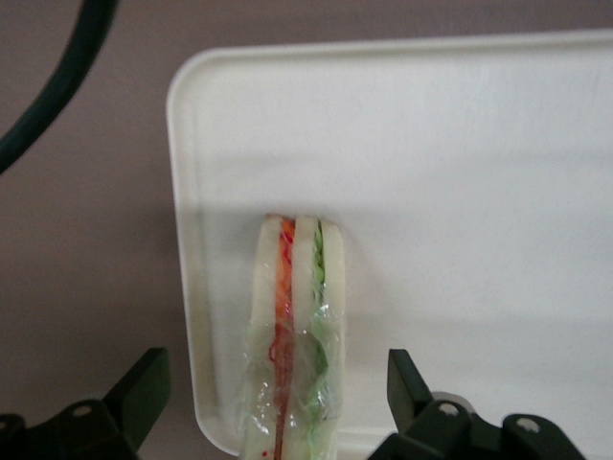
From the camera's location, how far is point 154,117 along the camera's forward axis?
22.9 centimetres

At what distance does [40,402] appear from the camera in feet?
0.962

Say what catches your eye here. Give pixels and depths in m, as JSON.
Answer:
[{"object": "sandwich", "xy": [297, 315], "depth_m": 0.192}, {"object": "cream tray", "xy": [461, 172], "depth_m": 0.210}]

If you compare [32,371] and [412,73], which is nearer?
[412,73]

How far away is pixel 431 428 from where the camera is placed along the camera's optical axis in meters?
0.097

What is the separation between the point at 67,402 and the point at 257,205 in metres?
0.226

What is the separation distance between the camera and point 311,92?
21.1 centimetres

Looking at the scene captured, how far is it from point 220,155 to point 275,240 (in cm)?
6.3

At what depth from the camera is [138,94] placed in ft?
0.746

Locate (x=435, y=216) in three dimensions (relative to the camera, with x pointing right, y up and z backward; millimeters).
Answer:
(74, 11, -218)

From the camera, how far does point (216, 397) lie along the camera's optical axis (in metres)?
0.264

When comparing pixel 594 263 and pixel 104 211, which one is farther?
pixel 104 211

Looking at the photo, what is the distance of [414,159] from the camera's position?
8.34 inches

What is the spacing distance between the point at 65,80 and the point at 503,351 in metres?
0.318

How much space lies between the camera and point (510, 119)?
0.201 m

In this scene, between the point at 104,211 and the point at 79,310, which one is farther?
the point at 79,310

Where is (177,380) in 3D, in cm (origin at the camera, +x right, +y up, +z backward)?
(-9.6, -10.7, -27.1)

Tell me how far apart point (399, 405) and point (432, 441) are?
0.037 meters
